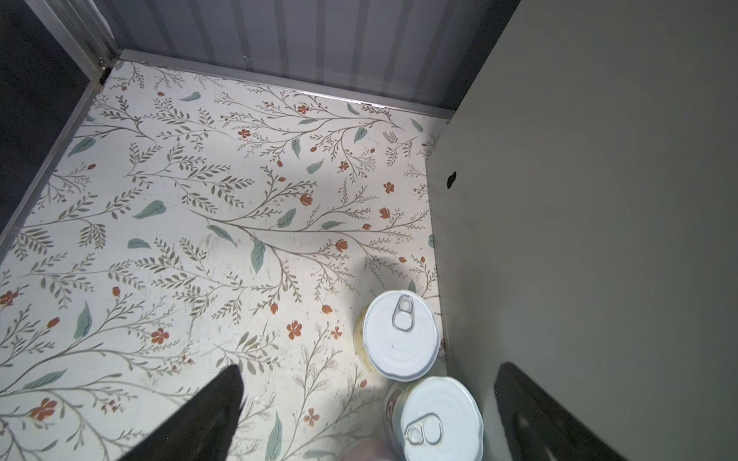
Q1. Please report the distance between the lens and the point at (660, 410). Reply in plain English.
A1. Approximately 0.113 meters.

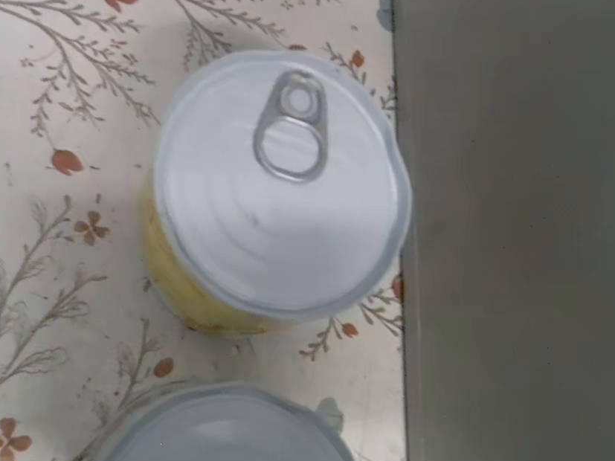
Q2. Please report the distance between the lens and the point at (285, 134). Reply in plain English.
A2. Approximately 0.148 meters.

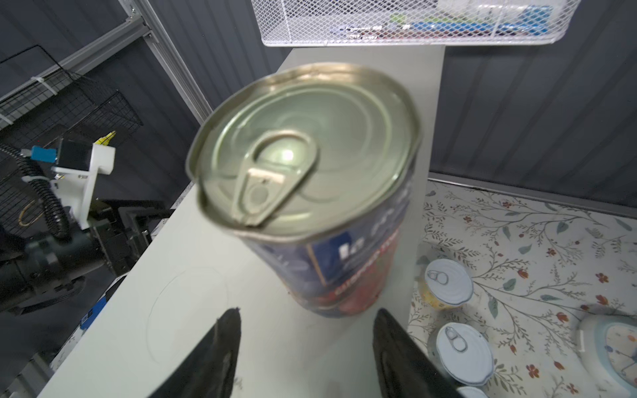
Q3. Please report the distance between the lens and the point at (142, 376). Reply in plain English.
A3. Approximately 0.141 meters.

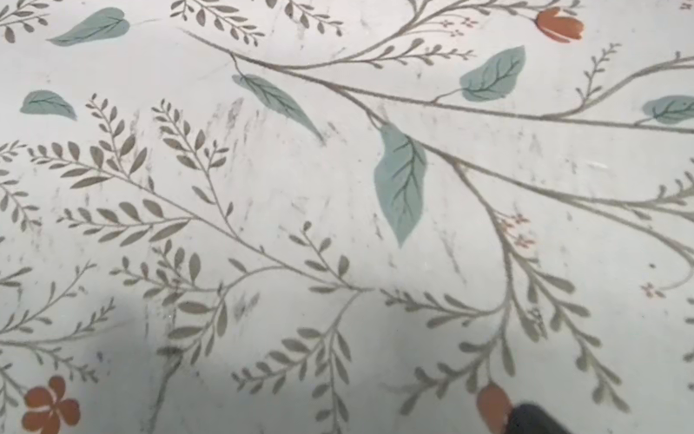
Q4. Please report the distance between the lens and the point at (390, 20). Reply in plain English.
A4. Approximately 0.221 meters.

